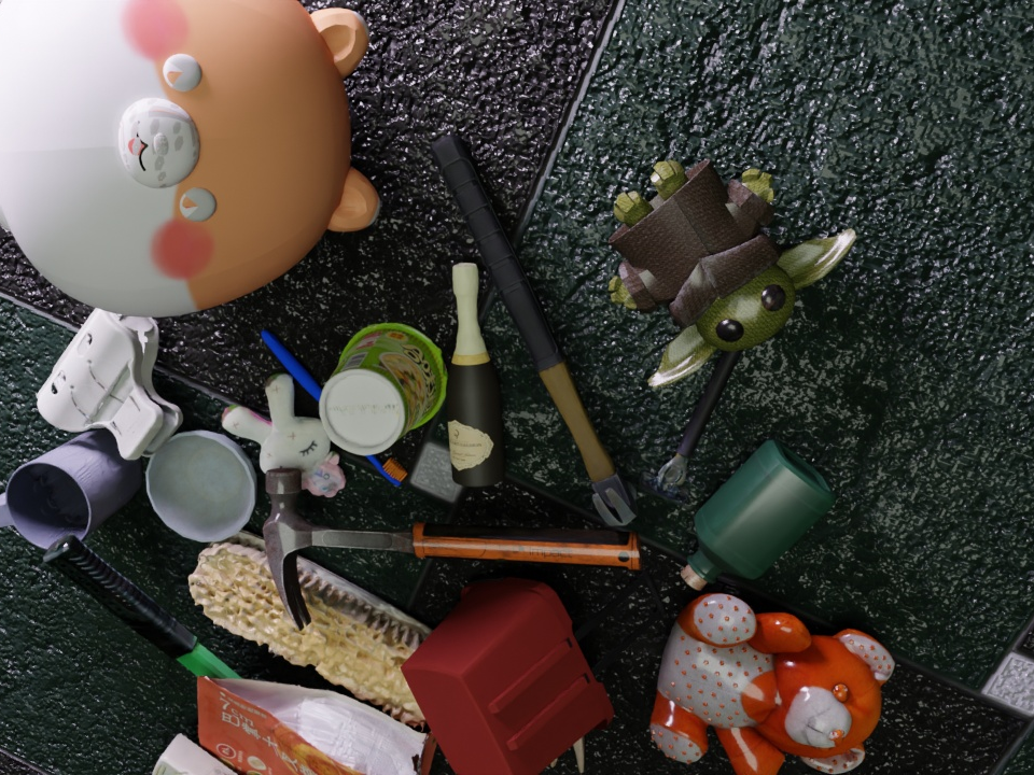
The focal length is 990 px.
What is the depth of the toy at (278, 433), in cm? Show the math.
Edges: (266, 383), (342, 489)
Physical span across the view ≈ 11.6 cm
Apparent span = sqrt((342 - 266)^2 + (489 - 383)^2) = 130 px
Distance = focal length * physical span / apparent span = 990 * 11.6 / 130 = 88.3 cm
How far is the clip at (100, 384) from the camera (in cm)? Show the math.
Edges: (122, 315), (123, 458)
Physical span across the view ≈ 12.6 cm
Apparent span = sqrt((123 - 122)^2 + (458 - 315)^2) = 143 px
Distance = focal length * physical span / apparent span = 990 * 12.6 / 143 = 87.2 cm
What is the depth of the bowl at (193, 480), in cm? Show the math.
Edges: (200, 430), (200, 542)
Physical span across the view ≈ 10.3 cm
Apparent span = 542 - 430 = 112 px
Distance = focal length * physical span / apparent span = 990 * 10.3 / 112 = 91.0 cm
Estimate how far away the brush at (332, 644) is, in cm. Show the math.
Edges: (188, 589), (421, 711)
Physical span across the view ≈ 24.3 cm
Apparent span = sqrt((421 - 188)^2 + (711 - 589)^2) = 263 px
Distance = focal length * physical span / apparent span = 990 * 24.3 / 263 = 91.5 cm
